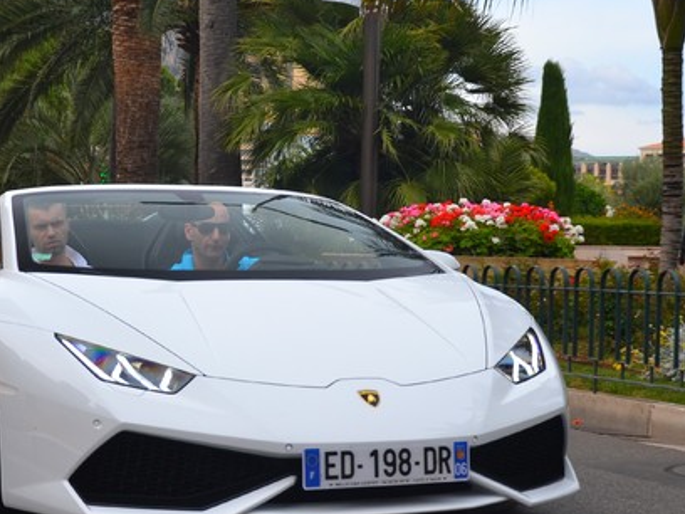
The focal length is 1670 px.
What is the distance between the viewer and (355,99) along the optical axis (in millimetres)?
21447

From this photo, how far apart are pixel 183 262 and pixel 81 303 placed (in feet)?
2.38

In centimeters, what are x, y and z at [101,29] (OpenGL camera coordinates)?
(-406, 383, -2807)

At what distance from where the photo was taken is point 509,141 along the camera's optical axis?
22865mm

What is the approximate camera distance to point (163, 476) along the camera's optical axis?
5192 millimetres

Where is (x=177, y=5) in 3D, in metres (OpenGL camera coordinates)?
(-2.52, 3.83, -25.43)

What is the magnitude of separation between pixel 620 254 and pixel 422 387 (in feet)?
98.4

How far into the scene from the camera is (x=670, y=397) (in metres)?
10.2

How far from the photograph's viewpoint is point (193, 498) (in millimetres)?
5200

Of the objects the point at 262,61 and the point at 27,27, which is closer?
the point at 262,61

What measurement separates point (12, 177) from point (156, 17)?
14.8 meters

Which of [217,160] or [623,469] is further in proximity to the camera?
[217,160]

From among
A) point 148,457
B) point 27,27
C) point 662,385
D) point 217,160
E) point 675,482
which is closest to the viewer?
point 148,457

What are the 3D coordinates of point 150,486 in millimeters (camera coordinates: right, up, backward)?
(-603, -719, -5211)

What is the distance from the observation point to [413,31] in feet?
74.7

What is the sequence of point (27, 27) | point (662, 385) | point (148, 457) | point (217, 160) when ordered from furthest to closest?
point (27, 27) → point (217, 160) → point (662, 385) → point (148, 457)

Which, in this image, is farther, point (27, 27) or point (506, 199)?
point (27, 27)

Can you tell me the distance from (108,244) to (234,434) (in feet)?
4.59

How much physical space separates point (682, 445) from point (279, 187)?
12.9 metres

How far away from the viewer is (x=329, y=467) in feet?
16.9

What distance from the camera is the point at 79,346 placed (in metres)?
5.37

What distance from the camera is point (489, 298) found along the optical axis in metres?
6.23

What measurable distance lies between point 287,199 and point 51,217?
116 centimetres
